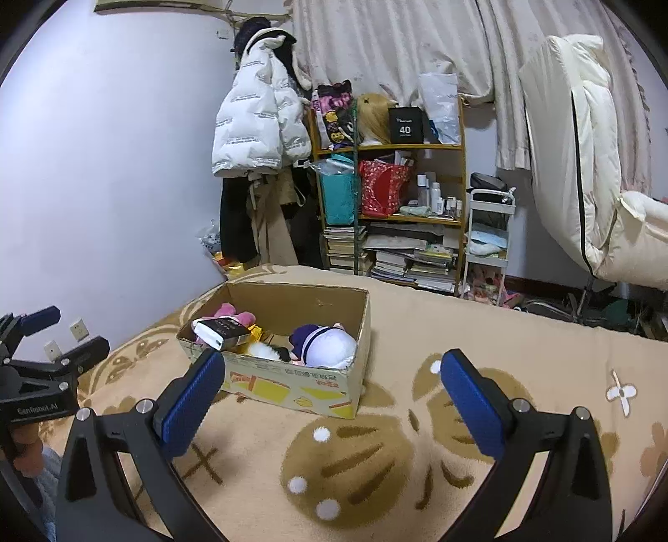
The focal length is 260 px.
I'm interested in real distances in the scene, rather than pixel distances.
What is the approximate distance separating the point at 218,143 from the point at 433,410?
1114 mm

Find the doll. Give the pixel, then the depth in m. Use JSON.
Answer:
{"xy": [330, 346], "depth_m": 0.283}

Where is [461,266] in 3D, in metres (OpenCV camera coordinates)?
(0.571, -0.047, 1.049)

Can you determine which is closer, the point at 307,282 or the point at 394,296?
the point at 394,296

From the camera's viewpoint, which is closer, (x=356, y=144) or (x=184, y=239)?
(x=356, y=144)

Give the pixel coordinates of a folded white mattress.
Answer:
(585,167)

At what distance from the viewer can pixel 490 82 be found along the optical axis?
716 mm

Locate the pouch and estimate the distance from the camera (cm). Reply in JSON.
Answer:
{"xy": [221, 332], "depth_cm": 28.2}

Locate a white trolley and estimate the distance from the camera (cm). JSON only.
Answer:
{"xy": [489, 242], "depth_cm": 93.7}

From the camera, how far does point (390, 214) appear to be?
112.3 centimetres

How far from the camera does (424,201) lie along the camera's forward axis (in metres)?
1.10

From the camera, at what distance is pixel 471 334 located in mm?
408

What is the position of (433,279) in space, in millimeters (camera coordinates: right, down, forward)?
(481, 13, 1168)

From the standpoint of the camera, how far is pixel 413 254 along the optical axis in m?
1.17

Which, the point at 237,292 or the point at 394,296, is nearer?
the point at 237,292

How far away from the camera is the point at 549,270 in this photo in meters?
1.03

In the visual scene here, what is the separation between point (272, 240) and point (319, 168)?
0.46m

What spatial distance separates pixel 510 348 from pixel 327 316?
1.059ft

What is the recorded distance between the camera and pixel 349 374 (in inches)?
9.72

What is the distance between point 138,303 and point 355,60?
168.2 cm

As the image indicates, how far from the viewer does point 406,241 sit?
1179mm
